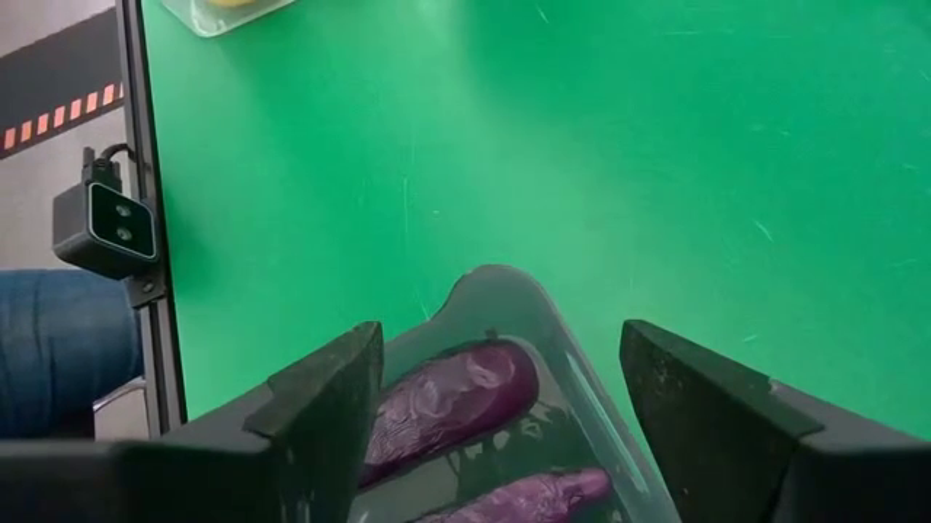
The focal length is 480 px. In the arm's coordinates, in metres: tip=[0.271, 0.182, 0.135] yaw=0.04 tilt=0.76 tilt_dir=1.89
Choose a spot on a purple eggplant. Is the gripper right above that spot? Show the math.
Purple eggplant: at (470, 390)
Where the gripper would land: (564, 395)
Gap right in the image ≈ -0.041 m
Gap up in the image ≈ 0.002 m
Image right, in the arm's axes = (cos(yaw), sin(yaw)) = (cos(0.04), sin(0.04)) = (0.999, 0.040)
Image up, in the arm's axes = (-sin(yaw), cos(yaw)) = (-0.040, 0.999)
Move = gap right · image right + gap up · image up = -0.041 · (0.999, 0.040) + 0.002 · (-0.040, 0.999) = (-0.041, 0.000) m
Goal = tip + move = (0.271, 0.182) + (-0.041, 0.000) = (0.230, 0.182) m
Length of the move = √((-0.041)² + 0.000²) = 0.041 m
Lined up (within 0.02 m)? 0.041 ≥ 0.02, so no
